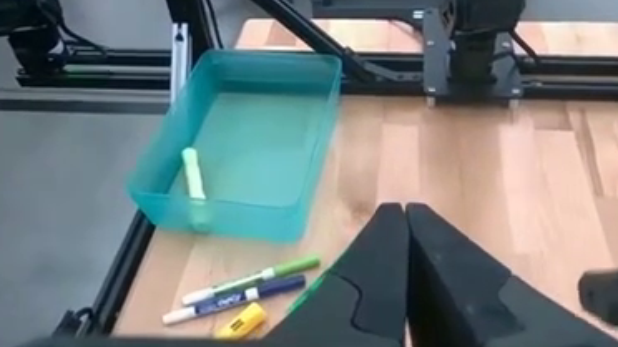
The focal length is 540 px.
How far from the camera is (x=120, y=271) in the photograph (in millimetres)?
569

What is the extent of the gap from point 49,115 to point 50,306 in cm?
91.9

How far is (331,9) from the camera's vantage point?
2218 millimetres

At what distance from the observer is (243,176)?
2.110 ft

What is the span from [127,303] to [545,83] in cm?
55.8

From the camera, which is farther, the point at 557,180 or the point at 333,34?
the point at 333,34

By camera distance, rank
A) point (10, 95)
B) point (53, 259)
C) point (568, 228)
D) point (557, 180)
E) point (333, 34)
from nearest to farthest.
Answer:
point (568, 228) < point (557, 180) < point (333, 34) < point (53, 259) < point (10, 95)

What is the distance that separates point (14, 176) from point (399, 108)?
5.570 ft

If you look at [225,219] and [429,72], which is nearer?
[225,219]

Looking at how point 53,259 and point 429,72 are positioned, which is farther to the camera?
point 53,259

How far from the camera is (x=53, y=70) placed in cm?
82.4

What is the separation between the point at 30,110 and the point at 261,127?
185.0 centimetres

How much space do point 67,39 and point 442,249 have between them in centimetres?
90.0

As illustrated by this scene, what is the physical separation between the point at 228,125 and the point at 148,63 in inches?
7.73

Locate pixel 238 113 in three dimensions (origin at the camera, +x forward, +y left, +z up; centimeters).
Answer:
(72.5, 9.2, 8.0)

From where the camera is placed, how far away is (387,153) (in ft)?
2.12

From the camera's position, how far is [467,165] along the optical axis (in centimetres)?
61.8

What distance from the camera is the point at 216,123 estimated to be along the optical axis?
71.3 cm

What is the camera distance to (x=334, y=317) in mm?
64

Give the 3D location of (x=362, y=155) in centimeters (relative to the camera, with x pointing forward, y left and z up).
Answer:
(64.8, -6.6, 2.2)

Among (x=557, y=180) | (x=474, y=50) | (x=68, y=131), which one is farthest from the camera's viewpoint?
(x=68, y=131)

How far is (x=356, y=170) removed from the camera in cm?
63.1

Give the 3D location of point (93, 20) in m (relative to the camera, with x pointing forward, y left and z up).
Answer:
(2.658, 1.031, 0.738)
